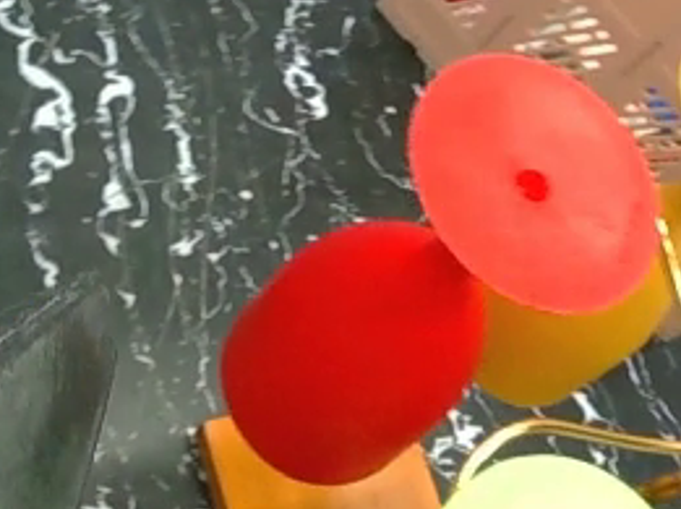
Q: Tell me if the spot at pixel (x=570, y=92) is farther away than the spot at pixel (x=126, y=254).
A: No.
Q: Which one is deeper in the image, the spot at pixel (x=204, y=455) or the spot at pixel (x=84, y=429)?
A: The spot at pixel (x=204, y=455).
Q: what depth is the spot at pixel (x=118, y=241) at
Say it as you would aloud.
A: Five hundred eighty-seven millimetres.
